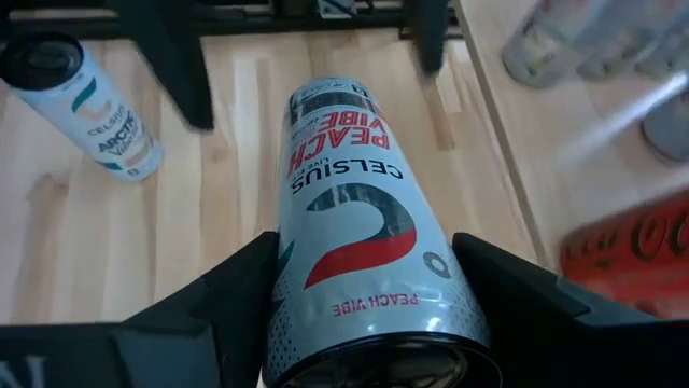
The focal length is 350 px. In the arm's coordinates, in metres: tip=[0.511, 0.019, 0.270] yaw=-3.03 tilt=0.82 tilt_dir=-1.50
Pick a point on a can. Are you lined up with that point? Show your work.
Can: at (361, 243)
Spot straight below the gripper: (376, 250)
Gap right in the image ≈ -0.008 m
Gap up in the image ≈ -0.007 m
Image right, in the arm's axes = (cos(yaw), sin(yaw)) = (cos(-3.03), sin(-3.03)) = (-0.994, -0.111)
Image up, in the arm's axes = (-sin(yaw), cos(yaw)) = (0.111, -0.994)
Move = gap right × image right + gap up × image up = -0.008 × (-0.994, -0.111) + (-0.007) × (0.111, -0.994) = (0.007, 0.008) m
New position = tip + move = (0.511, 0.019) + (0.007, 0.008) = (0.518, 0.027) m
Distance to move = √(0.007² + 0.008²) = 0.011 m
Lined up (within 0.02 m)? 0.011 < 0.02, so yes
